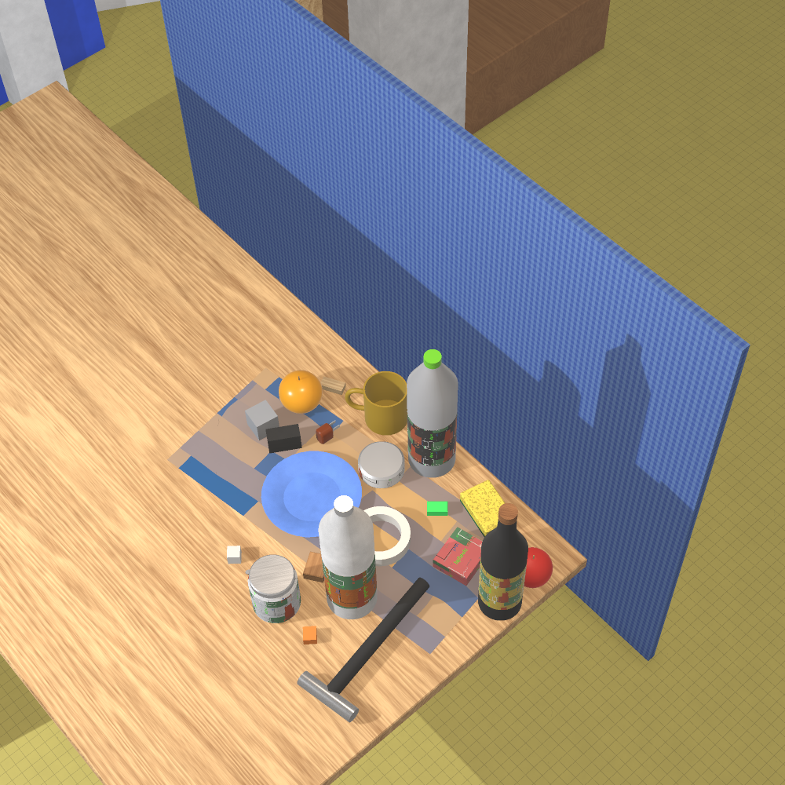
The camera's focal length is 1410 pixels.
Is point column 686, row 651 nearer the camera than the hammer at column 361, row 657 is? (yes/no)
no
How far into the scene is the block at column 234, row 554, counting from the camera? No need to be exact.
about 246 cm
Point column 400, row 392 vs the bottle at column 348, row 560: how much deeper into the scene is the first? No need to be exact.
about 39 cm
